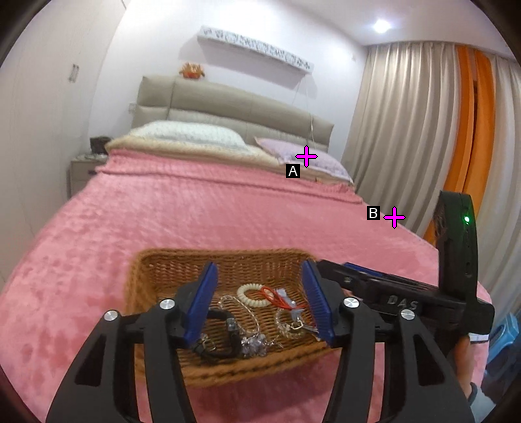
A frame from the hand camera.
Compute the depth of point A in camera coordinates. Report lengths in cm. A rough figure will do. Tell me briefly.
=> It's 132 cm away.
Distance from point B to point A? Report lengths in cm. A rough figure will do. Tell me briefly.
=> Estimated: 110 cm.
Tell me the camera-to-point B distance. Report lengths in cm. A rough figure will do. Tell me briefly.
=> 163 cm, roughly.
